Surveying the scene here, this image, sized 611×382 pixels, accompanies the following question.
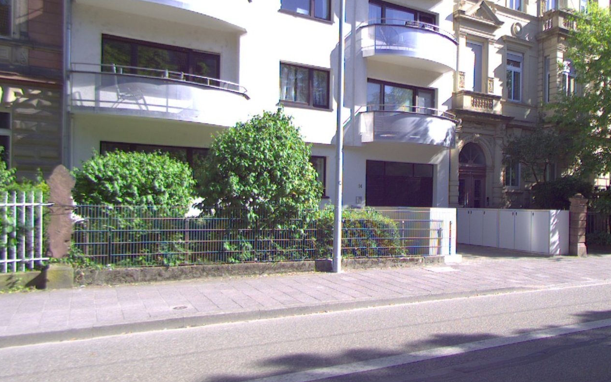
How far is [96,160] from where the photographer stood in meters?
11.4

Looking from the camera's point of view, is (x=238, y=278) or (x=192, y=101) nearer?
(x=238, y=278)

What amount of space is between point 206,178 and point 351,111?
845 cm

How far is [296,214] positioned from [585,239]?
11407 millimetres

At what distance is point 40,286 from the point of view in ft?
25.5

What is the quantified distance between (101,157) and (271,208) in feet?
14.7

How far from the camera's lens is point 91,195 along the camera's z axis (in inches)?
445

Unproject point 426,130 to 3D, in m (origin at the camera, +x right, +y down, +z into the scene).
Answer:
(4.29, -2.05, 16.64)

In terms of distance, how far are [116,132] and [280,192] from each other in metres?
6.53

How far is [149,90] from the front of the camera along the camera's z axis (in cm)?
1312

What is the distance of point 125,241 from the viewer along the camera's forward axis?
30.1 ft

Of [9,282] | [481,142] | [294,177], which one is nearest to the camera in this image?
[9,282]

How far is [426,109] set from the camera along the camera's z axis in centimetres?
1663

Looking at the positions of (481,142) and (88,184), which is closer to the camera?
(88,184)

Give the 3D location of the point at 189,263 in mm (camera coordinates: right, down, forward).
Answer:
(-2082, 1266, 9049)

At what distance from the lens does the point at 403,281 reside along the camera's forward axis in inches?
330

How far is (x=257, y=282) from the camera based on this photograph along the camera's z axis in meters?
8.32

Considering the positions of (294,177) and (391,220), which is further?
(391,220)

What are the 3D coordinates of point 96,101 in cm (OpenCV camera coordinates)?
(-517, -215, 1285)

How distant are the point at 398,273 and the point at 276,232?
8.54 feet

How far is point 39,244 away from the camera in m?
8.44

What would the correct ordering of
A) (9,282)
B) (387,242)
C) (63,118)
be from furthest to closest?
(63,118), (387,242), (9,282)

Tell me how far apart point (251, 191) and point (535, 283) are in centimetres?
586
